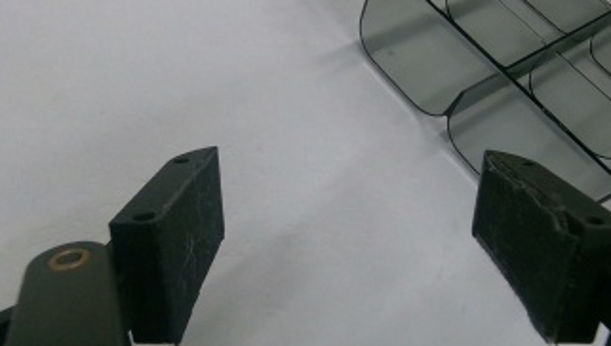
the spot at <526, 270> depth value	0.084 m
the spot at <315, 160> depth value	0.163 m
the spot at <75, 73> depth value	0.167 m
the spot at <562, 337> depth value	0.076 m
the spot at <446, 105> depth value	0.168 m
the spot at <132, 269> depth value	0.074 m
